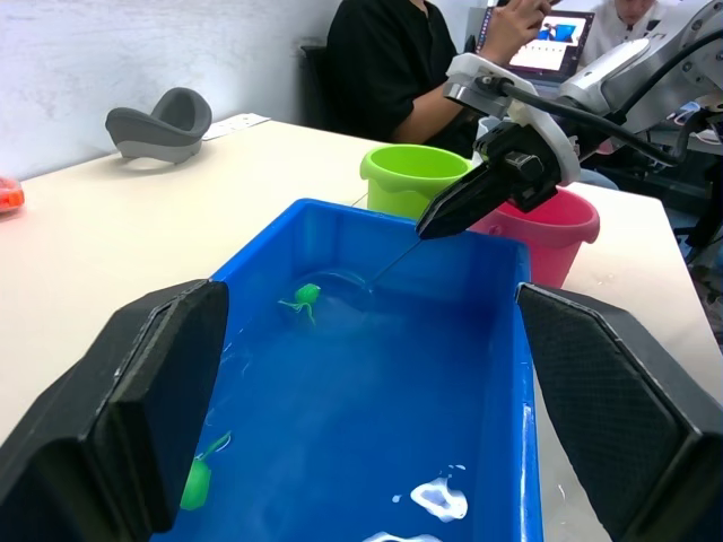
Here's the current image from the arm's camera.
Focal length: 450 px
The distance between the camera and the seated person at column 407, row 63 comes out to 38.0 inches.
The distance between the camera and the point at column 218, row 330 comes out to 3.6 inches.
The distance between the camera and the point at column 383, row 269 comes out to 13.9 inches.
The distance between the camera and the point at column 419, row 256 comes out to 13.0 inches.
The distance between the camera and the point at column 223, row 326 comes out to 3.8 inches.
The distance between the camera and the point at column 658, row 378 comes out to 2.4 inches.
The distance between the lens and the point at column 139, row 77 is 27.1 inches.
In camera coordinates, the point at column 134, row 515 has a depth of 2.5 inches.
